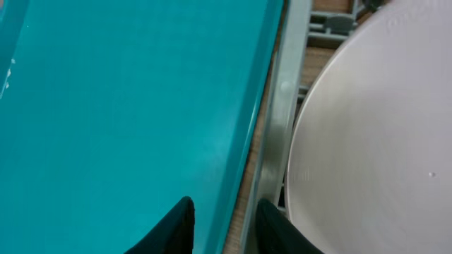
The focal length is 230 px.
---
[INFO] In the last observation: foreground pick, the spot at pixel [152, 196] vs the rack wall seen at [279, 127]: the rack wall seen at [279, 127]
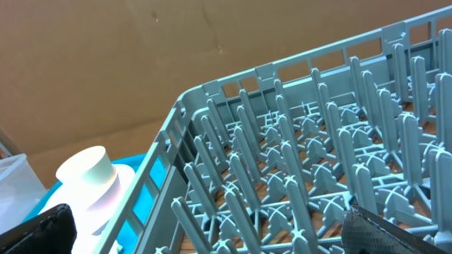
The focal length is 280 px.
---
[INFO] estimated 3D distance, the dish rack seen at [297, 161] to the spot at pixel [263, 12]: 34 cm
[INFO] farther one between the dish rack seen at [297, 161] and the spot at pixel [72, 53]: the spot at pixel [72, 53]
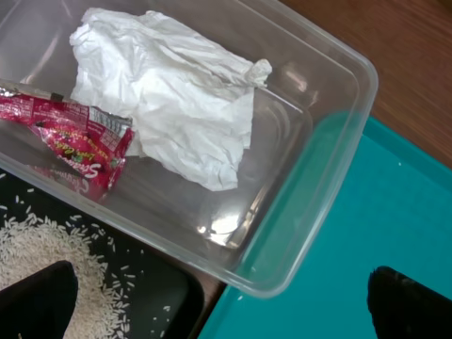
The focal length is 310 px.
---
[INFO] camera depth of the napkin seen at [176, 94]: 27 cm
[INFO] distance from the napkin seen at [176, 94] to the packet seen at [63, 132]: 10 cm
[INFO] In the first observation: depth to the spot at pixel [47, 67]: 25 cm
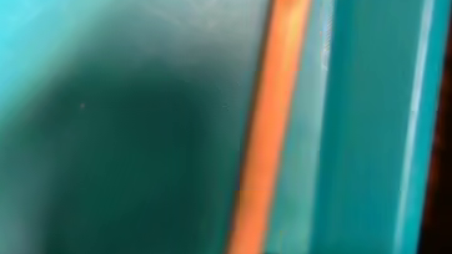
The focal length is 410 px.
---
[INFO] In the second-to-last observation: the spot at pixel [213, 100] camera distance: 28 cm
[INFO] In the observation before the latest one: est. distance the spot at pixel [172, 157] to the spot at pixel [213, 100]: 7 cm
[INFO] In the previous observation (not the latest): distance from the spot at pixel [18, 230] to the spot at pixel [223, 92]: 22 cm
